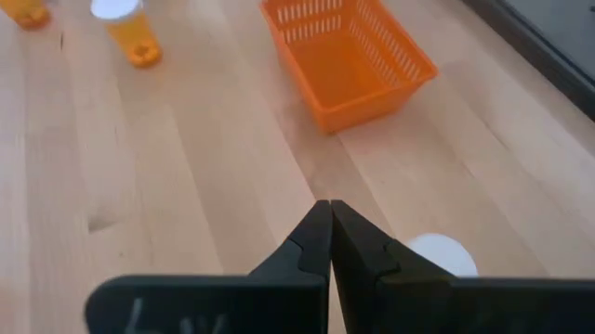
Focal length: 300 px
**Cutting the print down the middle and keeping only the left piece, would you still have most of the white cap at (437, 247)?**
No

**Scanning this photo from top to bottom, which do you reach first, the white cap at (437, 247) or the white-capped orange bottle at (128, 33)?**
The white-capped orange bottle

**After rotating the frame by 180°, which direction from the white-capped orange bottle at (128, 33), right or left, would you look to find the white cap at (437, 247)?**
Left

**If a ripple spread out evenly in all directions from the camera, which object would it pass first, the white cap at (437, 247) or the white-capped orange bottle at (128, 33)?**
The white cap

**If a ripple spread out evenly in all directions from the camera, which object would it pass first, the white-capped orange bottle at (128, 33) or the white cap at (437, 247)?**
The white cap

